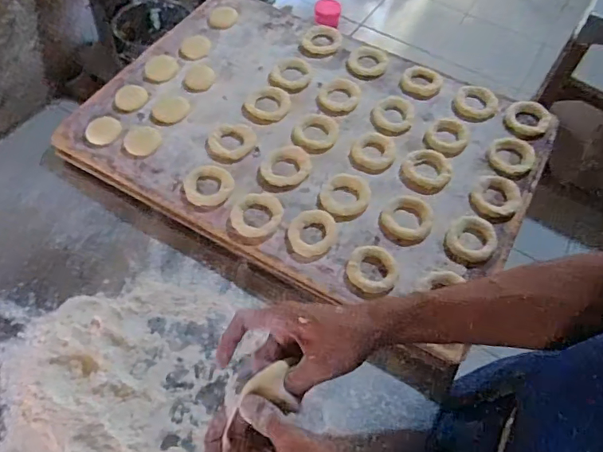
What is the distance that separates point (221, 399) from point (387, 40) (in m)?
2.173

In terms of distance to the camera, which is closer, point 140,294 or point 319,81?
point 140,294

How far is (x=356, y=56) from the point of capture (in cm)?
77.7

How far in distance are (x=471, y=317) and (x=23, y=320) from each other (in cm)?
48.7

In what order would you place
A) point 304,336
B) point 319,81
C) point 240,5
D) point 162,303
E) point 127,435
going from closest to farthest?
point 304,336 < point 127,435 < point 162,303 < point 319,81 < point 240,5

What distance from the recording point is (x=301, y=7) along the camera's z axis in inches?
91.55

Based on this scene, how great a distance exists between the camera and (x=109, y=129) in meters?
0.677

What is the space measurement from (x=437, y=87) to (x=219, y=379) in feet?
1.702

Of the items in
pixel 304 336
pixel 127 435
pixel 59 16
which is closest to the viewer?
pixel 304 336

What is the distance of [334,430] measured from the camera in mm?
526

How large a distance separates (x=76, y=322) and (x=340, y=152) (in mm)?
387

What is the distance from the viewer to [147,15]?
174.2 cm

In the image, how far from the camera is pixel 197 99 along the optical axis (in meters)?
0.711

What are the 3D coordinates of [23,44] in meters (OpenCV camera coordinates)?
(-0.960, -0.627, 1.688)

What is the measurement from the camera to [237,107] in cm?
70.3

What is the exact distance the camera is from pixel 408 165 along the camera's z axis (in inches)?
26.17

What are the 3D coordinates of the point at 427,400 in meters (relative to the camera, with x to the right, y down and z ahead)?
(0.137, 0.189, 0.547)

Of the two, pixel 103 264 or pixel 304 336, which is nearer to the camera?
pixel 304 336

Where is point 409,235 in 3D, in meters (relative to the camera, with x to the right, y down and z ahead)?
(0.132, 0.011, 0.608)

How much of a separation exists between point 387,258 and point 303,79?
0.319 metres

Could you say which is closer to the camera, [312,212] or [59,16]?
[312,212]

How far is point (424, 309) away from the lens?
43.5 centimetres

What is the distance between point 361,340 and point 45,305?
0.386m
